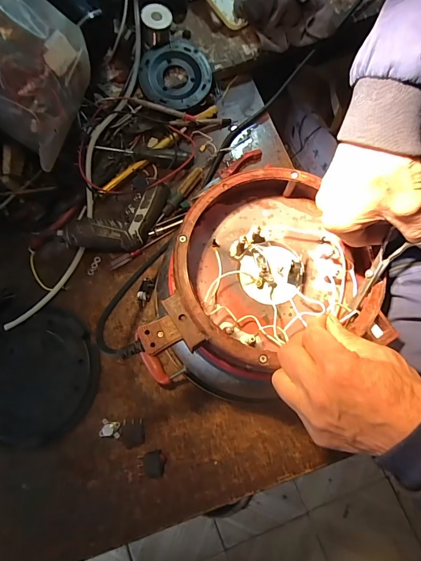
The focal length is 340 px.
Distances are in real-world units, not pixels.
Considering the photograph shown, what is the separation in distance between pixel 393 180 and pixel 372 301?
4.80 inches

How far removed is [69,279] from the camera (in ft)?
1.748

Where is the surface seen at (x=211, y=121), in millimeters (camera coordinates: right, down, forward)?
(2, -275, 594)

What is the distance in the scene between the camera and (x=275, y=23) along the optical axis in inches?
22.67

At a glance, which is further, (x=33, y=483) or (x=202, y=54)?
(x=202, y=54)

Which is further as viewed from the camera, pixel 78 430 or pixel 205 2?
pixel 205 2

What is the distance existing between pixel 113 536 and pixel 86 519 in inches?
1.60

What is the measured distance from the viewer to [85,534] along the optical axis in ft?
1.408

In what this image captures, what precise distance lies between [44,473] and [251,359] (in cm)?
34.5

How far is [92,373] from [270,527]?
926 mm

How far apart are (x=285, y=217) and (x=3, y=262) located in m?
0.447

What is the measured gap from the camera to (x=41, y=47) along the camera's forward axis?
0.423 meters

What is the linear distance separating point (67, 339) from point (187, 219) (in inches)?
11.04

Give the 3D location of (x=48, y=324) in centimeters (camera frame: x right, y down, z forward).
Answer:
(-23.9, 6.4, 50.7)

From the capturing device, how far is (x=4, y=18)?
1.299 ft

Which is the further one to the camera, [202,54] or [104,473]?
[202,54]

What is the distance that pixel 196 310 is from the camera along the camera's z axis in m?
0.325

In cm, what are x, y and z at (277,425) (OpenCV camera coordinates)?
(9.1, 19.7, 46.7)

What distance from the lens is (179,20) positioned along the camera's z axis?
25.03 inches

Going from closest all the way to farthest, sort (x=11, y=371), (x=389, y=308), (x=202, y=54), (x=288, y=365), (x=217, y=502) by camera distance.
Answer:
(x=288, y=365) → (x=389, y=308) → (x=217, y=502) → (x=11, y=371) → (x=202, y=54)

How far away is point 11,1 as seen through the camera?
41.0 centimetres

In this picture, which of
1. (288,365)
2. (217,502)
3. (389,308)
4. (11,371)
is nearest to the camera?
(288,365)

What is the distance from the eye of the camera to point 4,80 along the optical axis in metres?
0.419
